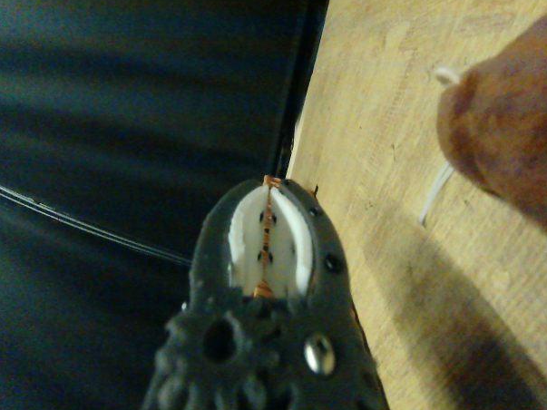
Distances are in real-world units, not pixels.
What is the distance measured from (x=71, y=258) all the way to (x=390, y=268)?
0.711m

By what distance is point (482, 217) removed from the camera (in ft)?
0.366

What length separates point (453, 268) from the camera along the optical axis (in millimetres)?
121

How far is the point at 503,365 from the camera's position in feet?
0.305

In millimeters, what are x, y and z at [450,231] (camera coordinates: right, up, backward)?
(74, -12, -125)

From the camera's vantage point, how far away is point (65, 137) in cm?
56.5

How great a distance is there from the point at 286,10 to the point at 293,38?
0.181 feet

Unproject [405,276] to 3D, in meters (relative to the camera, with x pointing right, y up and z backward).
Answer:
(0.065, -0.036, -0.149)

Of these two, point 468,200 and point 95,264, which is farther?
point 95,264

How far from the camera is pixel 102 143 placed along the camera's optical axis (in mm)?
580

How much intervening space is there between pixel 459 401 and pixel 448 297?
1.36 inches

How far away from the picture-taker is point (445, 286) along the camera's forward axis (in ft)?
0.400

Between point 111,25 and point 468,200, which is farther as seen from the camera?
point 111,25

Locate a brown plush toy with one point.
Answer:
[516, 128]

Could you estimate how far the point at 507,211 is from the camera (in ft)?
0.334

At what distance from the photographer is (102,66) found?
53.3 cm

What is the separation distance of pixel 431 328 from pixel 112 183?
2.165 feet

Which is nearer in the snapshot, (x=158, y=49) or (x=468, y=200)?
(x=468, y=200)
